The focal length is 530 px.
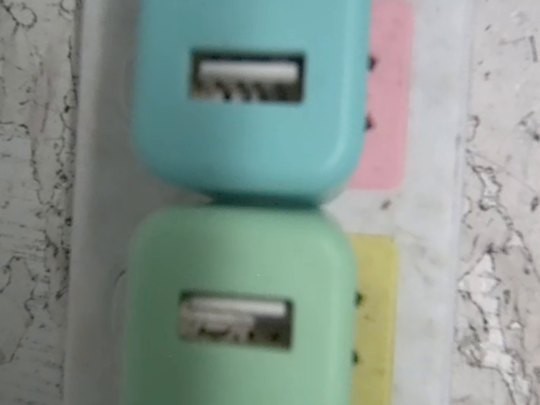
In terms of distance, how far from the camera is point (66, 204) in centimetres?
13.9

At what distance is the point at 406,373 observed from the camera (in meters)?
0.103

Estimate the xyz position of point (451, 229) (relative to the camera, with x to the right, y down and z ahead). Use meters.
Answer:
(0.034, 0.005, 0.102)

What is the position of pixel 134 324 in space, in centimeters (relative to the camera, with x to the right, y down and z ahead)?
(-1.5, 1.3, 5.9)

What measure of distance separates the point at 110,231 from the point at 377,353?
0.057 metres

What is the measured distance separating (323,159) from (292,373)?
2.2cm

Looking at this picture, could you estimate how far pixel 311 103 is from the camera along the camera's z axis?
0.184ft

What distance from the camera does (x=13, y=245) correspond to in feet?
0.461

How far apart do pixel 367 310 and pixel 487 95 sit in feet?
0.197

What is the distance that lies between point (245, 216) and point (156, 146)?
0.48 inches

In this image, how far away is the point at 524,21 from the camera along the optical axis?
4.99 inches

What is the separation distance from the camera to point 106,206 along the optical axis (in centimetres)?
10.6

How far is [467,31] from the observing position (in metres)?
0.101

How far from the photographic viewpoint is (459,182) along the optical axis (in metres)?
0.102

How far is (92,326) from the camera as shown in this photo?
0.107 metres

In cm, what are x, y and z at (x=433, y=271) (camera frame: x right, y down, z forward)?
(3.1, 1.2, 10.2)

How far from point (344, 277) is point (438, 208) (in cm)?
5.0
